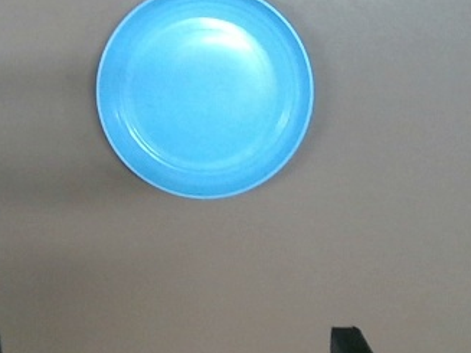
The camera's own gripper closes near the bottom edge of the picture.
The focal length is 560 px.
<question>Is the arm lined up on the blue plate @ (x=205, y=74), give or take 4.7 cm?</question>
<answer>No.</answer>
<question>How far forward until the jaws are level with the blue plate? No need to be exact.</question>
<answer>37 cm.</answer>
